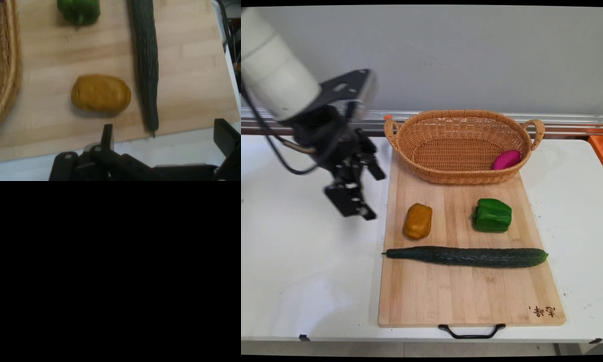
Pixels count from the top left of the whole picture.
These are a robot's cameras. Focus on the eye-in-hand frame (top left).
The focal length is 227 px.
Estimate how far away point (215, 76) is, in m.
0.386
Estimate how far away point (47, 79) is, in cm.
38.6
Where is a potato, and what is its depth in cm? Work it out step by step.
Position in the image: (101, 94)
Edges: (71, 90), (130, 96)
Span in the image = sqrt((130 - 71)**2 + (96 - 90)**2) = 59 px
True span ~ 9.2 cm
Depth = focal length * true span / span in the image = 227 * 9.2 / 59 = 35.4 cm
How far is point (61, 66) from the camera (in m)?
0.389
